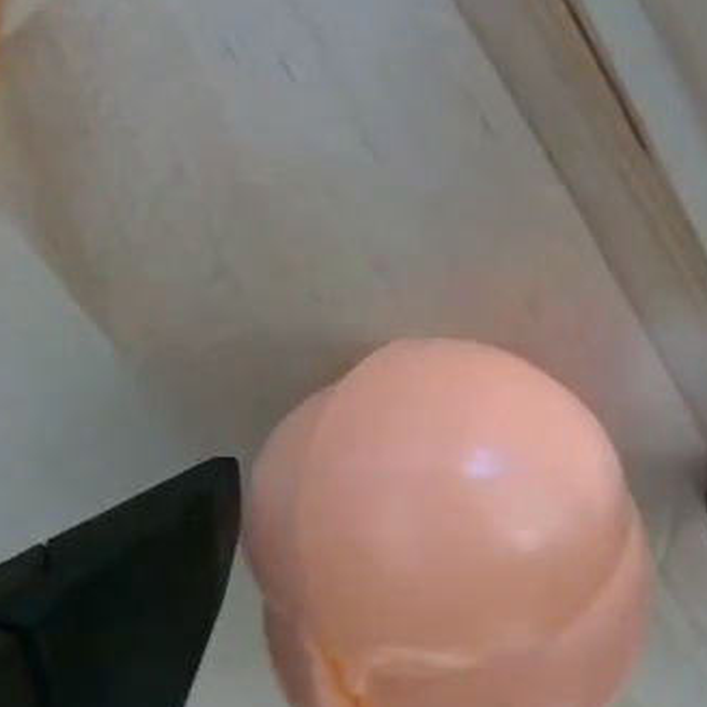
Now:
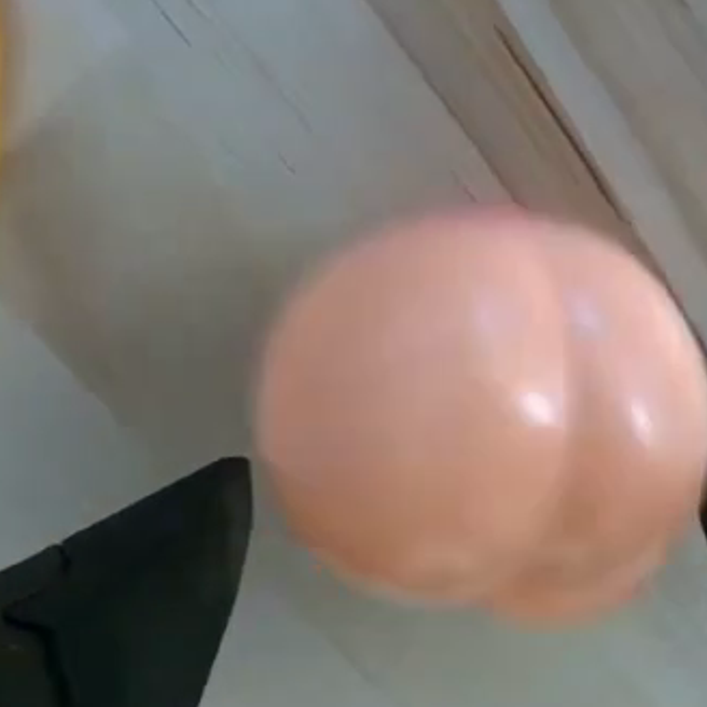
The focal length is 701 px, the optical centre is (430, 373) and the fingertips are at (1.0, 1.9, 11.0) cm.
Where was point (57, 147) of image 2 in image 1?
[54, 46]
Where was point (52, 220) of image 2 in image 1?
[46, 119]
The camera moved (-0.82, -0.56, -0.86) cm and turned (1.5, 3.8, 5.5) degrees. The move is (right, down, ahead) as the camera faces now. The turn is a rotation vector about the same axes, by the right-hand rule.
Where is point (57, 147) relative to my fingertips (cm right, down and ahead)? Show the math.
Same point in image 1: (54, 46)
Lens distortion: small
With the camera's turn undone = (54, 46) rotated by (-1.5, -3.8, -5.5) degrees = (-34, 96)
Disparity in x = -34 - 57 = -91 px
Pixels from centre = -34 - 430 = -464 px
Depth = (focal length · move right - pixels from centre · move ahead) / disparity = (701 · (-0.82) - (-464) · (-0.86)) / (-91) = (-574.82 - 399.04) / (-91) = -973.86 / (-91) = 10.7 cm
Right of the camera = (x - centre x) · depth / focal length = (57 - 430) · 10.7 / 701 = -5.7 cm
Down from the camera = (y - centre y) · depth / focal length = (147 - 373) · 10.7 / 701 = -3.4 cm
From the fingertips = (right, down, depth) - fingertips = (-5.7, -3.4, 10.7) - (1.0, 1.9, 11.0) = (-6.7, -5.3, -0.3) cm
Between the fingers? no
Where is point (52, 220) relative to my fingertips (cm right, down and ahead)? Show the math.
Same point in image 1: (46, 119)
Lens distortion: small
With the camera's turn undone = (46, 119) rotated by (-1.5, -3.8, -5.5) degrees = (-36, 171)
Disparity in x = -36 - 52 = -88 px
Pixels from centre = -36 - 430 = -466 px
Depth = (focal length · move right - pixels from centre · move ahead) / disparity = (701 · (-0.82) - (-466) · (-0.86)) / (-88) = (-574.82 - 400.76) / (-88) = -975.58 / (-88) = 11.1 cm
Right of the camera = (x - centre x) · depth / focal length = (52 - 430) · 11.1 / 701 = -6.0 cm
Down from the camera = (y - centre y) · depth / focal length = (220 - 373) · 11.1 / 701 = -2.4 cm
From the fingertips = (right, down, depth) - fingertips = (-6.0, -2.4, 11.1) - (1.0, 1.9, 11.0) = (-7.0, -4.3, 0.1) cm
Between the fingers? no
